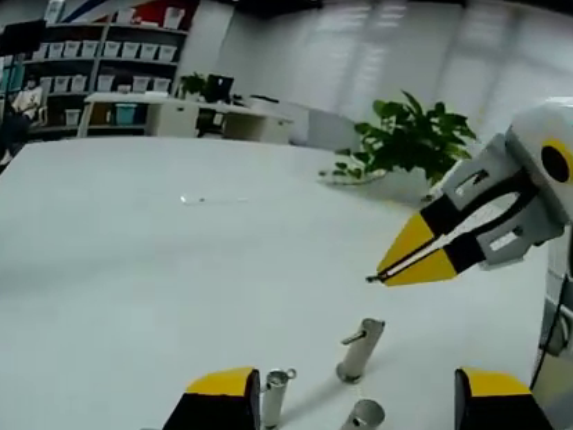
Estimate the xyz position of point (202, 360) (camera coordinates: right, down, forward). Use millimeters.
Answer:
(-78, 121, 225)

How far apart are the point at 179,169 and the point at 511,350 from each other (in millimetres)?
760

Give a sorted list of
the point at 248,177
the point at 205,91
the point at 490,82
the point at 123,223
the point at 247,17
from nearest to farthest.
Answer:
1. the point at 123,223
2. the point at 248,177
3. the point at 490,82
4. the point at 205,91
5. the point at 247,17

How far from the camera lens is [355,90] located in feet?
10.509

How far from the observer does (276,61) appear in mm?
4477

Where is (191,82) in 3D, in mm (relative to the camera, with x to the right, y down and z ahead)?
(-1171, -1542, 3073)

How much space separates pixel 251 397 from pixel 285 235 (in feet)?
1.317

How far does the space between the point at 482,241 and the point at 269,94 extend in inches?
191.46

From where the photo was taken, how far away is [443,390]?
224 mm

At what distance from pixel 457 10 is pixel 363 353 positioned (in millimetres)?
3348

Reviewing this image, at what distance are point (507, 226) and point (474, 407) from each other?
133 millimetres

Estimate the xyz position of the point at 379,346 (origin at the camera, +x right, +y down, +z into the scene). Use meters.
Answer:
(0.096, 0.141, 0.280)

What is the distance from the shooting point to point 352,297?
35.7cm

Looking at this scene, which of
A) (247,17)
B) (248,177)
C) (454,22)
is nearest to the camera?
(248,177)

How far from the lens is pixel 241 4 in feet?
15.433

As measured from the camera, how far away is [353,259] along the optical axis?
0.459 metres

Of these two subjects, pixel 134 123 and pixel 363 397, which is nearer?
pixel 363 397

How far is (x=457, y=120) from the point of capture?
78.1cm

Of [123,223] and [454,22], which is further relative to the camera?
[454,22]

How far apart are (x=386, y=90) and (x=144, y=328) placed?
3212 millimetres

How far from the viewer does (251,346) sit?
25.3 cm

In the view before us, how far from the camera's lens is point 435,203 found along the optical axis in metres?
0.173

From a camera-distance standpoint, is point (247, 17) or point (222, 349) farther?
point (247, 17)
